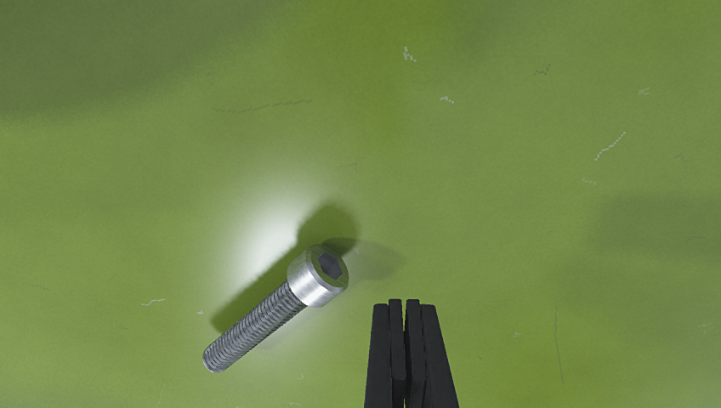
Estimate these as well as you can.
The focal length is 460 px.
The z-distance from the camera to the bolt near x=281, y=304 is 13.2 centimeters.
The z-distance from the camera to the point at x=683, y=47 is 9.6 centimeters.
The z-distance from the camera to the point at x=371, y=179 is 11.8 centimeters.
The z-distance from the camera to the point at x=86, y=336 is 16.0 centimeters.
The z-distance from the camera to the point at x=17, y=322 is 15.6 centimeters.
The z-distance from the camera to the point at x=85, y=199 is 12.3 centimeters.
